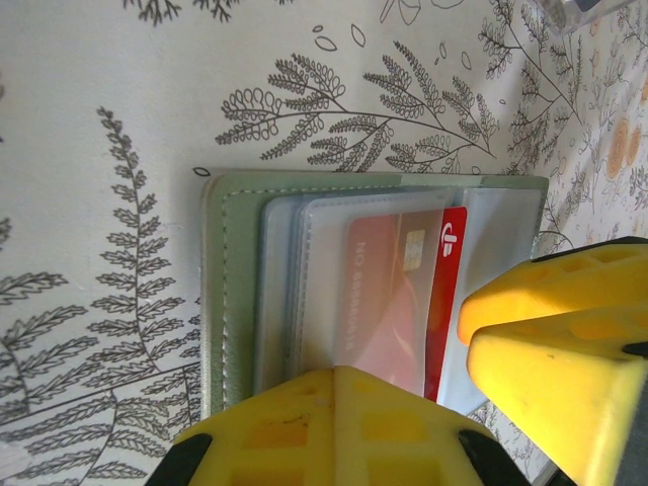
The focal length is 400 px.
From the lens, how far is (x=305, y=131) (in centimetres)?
8.7

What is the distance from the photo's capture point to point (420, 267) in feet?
0.372

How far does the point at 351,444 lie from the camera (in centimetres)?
6.0

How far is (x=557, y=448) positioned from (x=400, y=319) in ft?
0.153

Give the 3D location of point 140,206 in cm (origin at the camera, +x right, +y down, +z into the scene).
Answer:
(-3.2, -0.6, 6.7)

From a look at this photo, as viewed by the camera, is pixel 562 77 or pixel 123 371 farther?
pixel 562 77

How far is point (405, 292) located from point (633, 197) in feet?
1.020

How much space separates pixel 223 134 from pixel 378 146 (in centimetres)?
4.4

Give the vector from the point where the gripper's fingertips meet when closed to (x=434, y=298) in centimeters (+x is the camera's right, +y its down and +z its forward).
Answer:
(3.2, -1.7, 2.9)

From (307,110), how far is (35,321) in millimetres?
63

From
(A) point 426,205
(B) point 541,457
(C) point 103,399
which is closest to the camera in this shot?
(C) point 103,399

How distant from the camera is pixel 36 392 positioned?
0.063 m

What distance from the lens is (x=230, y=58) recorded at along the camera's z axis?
2.83 inches

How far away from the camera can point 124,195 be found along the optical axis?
0.214 feet

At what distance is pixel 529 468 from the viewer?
0.955 feet

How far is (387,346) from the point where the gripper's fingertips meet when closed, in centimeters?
2.3

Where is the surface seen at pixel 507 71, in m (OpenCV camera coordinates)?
(0.064, -0.061, 0.139)

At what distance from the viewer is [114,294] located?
0.068 metres

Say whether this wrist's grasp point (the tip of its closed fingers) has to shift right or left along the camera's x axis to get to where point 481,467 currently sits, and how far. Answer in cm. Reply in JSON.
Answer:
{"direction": "right", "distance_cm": 2.0}

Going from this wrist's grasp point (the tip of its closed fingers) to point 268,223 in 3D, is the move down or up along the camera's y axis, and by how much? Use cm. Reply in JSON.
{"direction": "up", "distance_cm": 3.8}

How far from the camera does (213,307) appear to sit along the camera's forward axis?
0.253 ft

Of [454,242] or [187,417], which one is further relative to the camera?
[454,242]

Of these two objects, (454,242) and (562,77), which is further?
(562,77)

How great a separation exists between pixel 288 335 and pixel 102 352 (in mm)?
35

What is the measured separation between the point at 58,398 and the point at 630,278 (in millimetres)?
147

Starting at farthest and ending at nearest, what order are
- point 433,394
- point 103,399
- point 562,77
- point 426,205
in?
1. point 562,77
2. point 433,394
3. point 426,205
4. point 103,399

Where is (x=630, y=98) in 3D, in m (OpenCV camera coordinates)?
(0.193, -0.093, 0.249)
